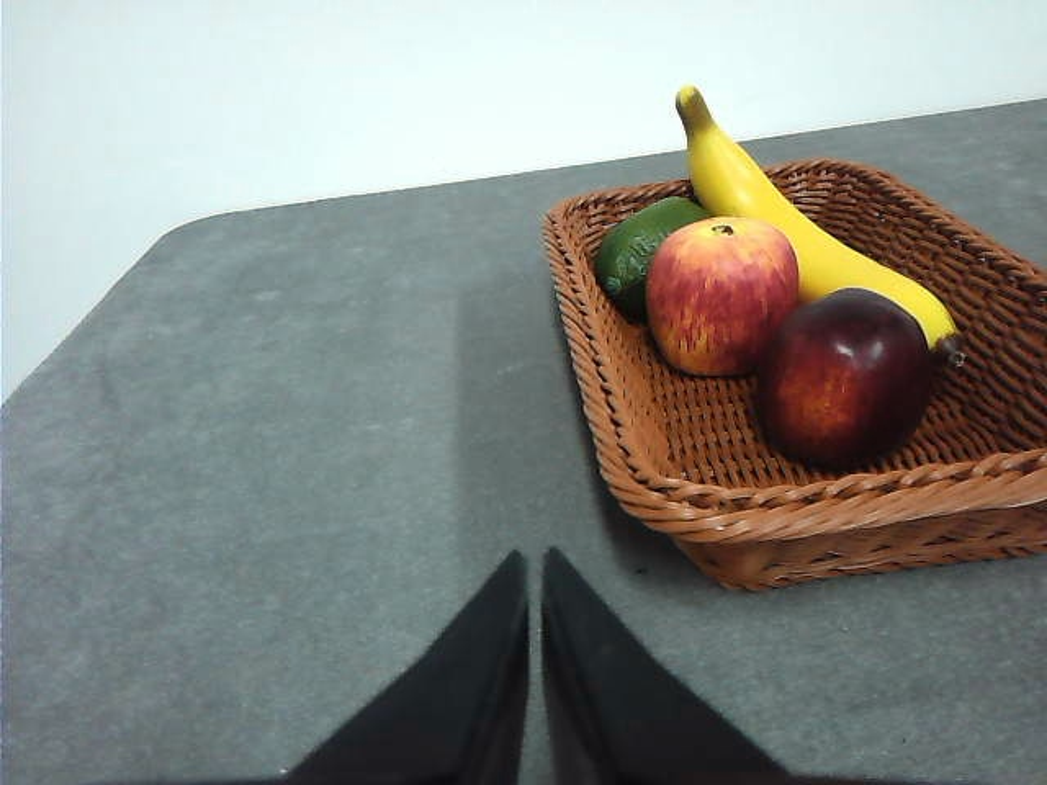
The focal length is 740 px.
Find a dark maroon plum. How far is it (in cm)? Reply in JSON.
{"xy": [843, 376], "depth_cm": 26.5}
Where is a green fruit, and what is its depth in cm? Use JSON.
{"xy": [642, 249], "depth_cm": 38.6}
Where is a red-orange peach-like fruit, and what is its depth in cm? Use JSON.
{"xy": [720, 295], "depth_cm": 32.1}
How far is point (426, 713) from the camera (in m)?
0.076
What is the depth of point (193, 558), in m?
0.306
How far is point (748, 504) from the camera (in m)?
0.210
